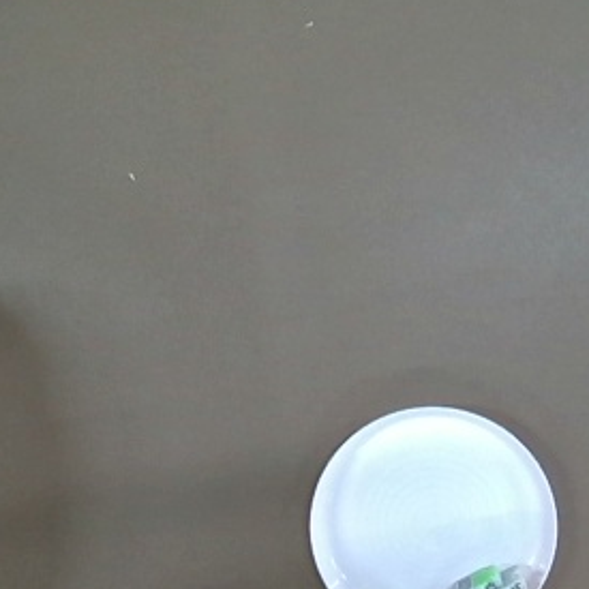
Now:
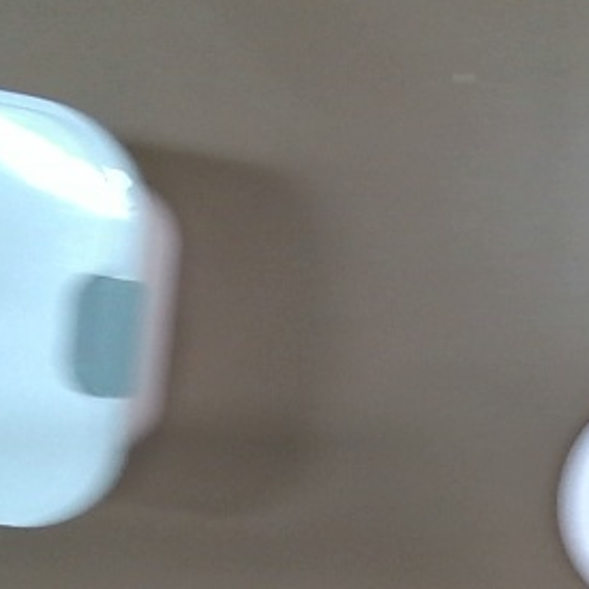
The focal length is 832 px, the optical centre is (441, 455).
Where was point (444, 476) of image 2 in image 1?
[200, 547]
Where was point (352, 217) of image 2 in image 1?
[61, 323]
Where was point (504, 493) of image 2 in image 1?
[259, 553]
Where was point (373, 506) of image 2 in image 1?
[142, 587]
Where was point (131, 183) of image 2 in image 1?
out of view
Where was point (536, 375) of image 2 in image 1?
[263, 438]
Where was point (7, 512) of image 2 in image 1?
out of view
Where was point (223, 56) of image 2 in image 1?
out of view
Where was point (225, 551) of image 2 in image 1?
out of view
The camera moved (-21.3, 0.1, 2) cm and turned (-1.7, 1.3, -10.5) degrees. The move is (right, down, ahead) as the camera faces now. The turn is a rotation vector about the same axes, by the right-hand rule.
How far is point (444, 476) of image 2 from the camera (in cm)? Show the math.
In image 1: (200, 547)
Lens distortion: small
Without the rotation = (200, 547) rotated by (1.7, -1.3, 10.5) degrees = (169, 475)
Shift in x = 169 - 444 = -275 px
Pixels from centre = 169 - 441 = -272 px
Depth = (focal length * move right - pixels from centre * move ahead) / shift = (832 * (-21.3) - (-272) * 2) / (-275) = (-17721.6 - (-544)) / (-275) = -17177.6 / (-275) = 62.5 cm
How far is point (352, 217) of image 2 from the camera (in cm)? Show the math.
In image 1: (61, 323)
Lens distortion: small
Without the rotation = (61, 323) rotated by (1.7, -1.3, 10.5) degrees = (69, 226)
Shift in x = 69 - 352 = -283 px
Pixels from centre = 69 - 441 = -372 px
Depth = (focal length * move right - pixels from centre * move ahead) / shift = (832 * (-21.3) - (-372) * 2) / (-283) = (-17721.6 - (-744)) / (-283) = -16977.6 / (-283) = 60.0 cm
